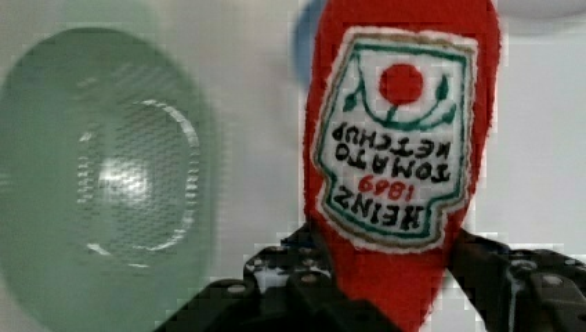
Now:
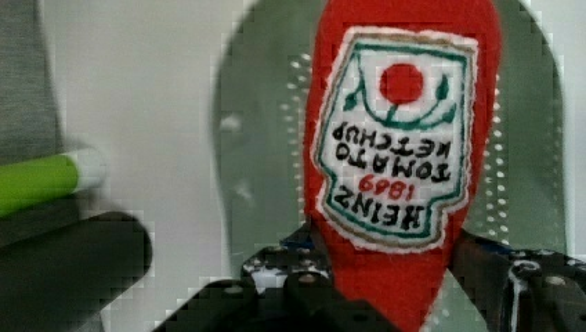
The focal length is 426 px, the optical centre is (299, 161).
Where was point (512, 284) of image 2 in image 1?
on the gripper
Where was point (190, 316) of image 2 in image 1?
on the gripper
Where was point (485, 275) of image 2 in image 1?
on the gripper
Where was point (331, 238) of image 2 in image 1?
moved
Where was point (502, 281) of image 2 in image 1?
on the gripper
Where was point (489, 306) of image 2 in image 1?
on the gripper
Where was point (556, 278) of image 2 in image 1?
on the gripper
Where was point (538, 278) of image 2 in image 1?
on the gripper
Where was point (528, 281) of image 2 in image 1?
on the gripper
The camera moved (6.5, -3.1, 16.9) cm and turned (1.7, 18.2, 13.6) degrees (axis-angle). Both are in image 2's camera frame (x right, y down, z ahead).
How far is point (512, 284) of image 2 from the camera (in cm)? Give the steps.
In image 1: it moves with the camera, so can't triangulate
Depth ≈ 11.9 cm
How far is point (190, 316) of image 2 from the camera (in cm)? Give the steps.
In image 1: it moves with the camera, so can't triangulate
Depth ≈ 9.4 cm
